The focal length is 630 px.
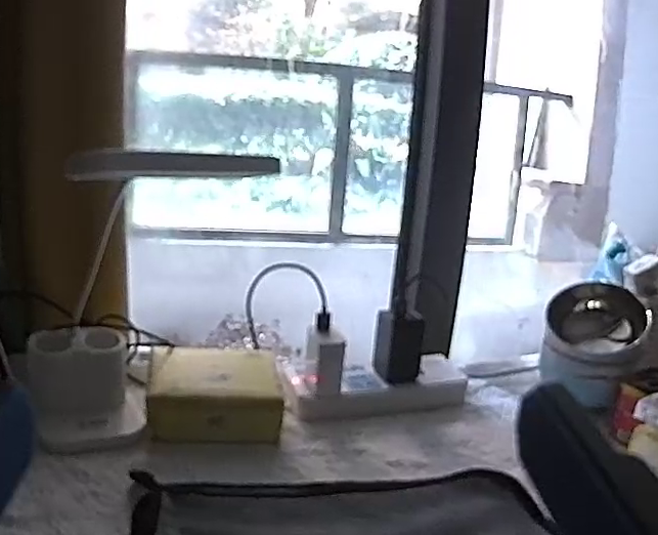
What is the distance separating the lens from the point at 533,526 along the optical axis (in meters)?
0.434

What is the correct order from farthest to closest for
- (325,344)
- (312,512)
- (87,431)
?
(325,344), (87,431), (312,512)

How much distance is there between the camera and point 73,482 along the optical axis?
1.437 feet

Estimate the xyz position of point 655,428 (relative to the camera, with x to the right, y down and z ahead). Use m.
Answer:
(0.288, 0.145, 0.486)

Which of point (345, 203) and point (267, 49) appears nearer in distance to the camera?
point (267, 49)

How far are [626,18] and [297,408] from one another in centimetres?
81.1

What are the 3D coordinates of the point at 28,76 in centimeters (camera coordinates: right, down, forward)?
(-27.5, -17.4, 50.9)

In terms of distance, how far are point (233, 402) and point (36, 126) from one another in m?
0.311

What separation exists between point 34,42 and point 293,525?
46.5cm

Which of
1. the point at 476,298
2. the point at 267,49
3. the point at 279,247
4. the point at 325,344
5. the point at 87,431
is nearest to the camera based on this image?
the point at 87,431

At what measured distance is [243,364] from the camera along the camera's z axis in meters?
0.577

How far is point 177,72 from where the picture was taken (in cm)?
67.6

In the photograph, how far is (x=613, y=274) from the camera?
0.698m

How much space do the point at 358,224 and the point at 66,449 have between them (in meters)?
0.478

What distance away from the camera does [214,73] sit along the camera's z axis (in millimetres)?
691

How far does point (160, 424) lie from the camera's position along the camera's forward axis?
20.29 inches

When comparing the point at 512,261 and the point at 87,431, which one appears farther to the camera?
the point at 512,261

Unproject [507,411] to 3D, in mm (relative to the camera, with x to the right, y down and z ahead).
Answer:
(192, 155, 644)

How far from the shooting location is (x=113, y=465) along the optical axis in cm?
47.1

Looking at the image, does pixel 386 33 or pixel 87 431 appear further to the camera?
pixel 386 33

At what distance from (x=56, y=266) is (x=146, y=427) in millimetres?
189

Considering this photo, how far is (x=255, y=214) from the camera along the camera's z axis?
0.765 m

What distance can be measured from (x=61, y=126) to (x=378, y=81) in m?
0.402
